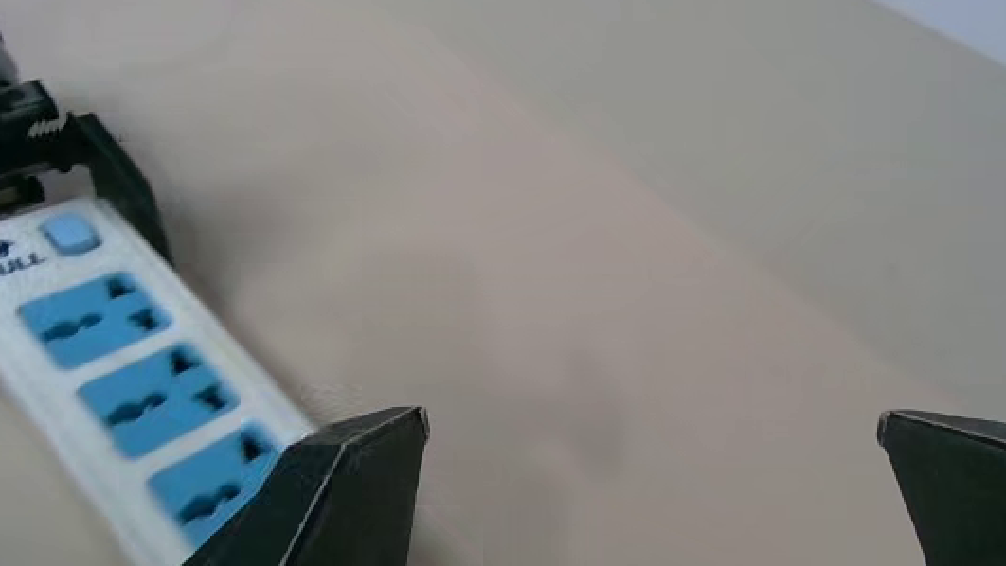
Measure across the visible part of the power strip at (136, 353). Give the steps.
Real size ≈ 6.4 cm
Endpoints: (45, 435), (196, 300)
Apparent size = √((196 - 45)² + (435 - 300)²) = 203 px
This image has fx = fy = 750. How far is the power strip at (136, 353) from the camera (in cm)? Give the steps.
Depth = focal length · real size / apparent size = 750 · 6.4 / 203 = 23.6 cm
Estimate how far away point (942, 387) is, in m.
0.326
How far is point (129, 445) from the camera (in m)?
0.217
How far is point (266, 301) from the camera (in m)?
0.289
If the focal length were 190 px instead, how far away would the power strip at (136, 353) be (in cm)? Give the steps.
Depth = focal length · real size / apparent size = 190 · 6.4 / 203 = 6.0 cm
